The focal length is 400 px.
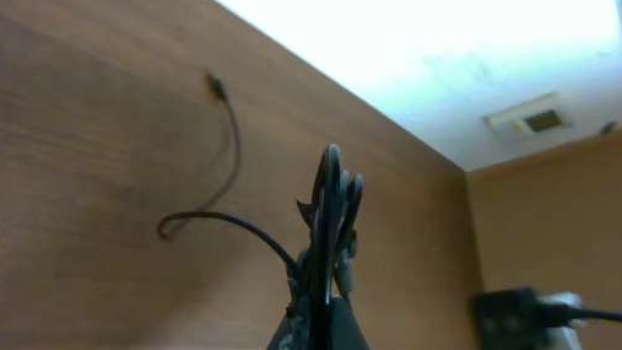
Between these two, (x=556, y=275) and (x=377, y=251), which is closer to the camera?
(x=377, y=251)

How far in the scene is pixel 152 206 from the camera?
1.159 feet

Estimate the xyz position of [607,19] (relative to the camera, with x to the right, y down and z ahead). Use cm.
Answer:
(40.1, -21.1, 51.8)

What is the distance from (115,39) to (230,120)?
0.438 feet

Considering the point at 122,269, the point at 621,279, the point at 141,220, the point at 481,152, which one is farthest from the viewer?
the point at 481,152

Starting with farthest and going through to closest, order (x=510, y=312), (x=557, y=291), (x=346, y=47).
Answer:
(x=557, y=291) > (x=346, y=47) > (x=510, y=312)

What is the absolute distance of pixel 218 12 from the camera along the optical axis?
1.580ft

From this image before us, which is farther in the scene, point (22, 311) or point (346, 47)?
point (346, 47)

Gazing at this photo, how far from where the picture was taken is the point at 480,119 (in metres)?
0.752

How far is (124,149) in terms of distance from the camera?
13.74 inches

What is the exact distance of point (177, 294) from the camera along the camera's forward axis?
13.69 inches

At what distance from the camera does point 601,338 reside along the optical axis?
28.12 inches

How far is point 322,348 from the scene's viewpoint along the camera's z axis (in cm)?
7.0

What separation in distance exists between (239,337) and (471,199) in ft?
2.418

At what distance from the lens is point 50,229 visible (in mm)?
292

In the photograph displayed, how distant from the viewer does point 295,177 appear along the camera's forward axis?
0.503 meters

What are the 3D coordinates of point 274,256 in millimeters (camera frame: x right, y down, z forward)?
(-40, 89, 440)

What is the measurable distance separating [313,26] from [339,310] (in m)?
0.499

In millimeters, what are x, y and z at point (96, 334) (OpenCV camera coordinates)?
(-156, 116, 294)

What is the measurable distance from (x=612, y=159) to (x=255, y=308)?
0.784 metres

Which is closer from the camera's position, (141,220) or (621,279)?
(141,220)

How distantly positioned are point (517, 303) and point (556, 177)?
2.293 feet

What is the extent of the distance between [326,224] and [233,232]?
0.321 m
